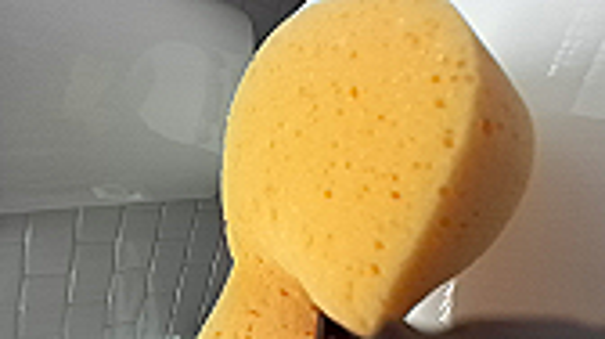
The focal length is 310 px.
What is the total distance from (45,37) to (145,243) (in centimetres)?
48.6

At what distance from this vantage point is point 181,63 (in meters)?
0.46

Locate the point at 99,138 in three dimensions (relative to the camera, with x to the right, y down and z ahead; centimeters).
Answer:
(-27.0, -4.6, 43.3)

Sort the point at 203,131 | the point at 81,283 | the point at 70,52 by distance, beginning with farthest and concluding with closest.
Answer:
the point at 81,283, the point at 203,131, the point at 70,52

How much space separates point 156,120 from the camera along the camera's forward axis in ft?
1.52

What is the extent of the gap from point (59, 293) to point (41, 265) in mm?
83

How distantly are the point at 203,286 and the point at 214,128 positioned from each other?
52.6 centimetres

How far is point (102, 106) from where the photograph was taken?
0.42 metres

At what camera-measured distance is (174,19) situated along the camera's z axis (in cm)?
45.2

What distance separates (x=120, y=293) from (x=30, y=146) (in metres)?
0.47

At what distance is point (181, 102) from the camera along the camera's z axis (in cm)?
47.6

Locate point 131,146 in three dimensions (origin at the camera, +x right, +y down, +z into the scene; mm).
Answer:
(-238, -38, 459)

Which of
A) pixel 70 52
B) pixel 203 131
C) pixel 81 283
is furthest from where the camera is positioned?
pixel 81 283

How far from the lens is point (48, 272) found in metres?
0.64

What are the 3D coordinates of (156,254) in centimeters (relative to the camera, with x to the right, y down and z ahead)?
(-32.9, 19.6, 75.3)

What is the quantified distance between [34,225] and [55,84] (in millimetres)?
363

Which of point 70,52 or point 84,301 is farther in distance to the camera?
point 84,301

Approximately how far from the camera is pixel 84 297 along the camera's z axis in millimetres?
698

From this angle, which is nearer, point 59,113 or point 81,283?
point 59,113

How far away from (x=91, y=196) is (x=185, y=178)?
0.14 metres

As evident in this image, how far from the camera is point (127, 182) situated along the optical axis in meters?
0.48

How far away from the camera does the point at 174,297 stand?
32.30 inches

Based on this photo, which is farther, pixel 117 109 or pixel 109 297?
pixel 109 297
